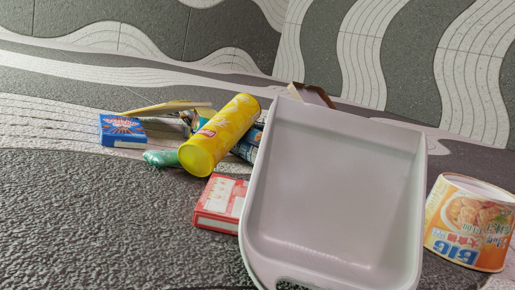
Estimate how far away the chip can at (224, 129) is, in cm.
71.4
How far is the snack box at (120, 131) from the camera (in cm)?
77.3
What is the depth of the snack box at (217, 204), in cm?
55.8
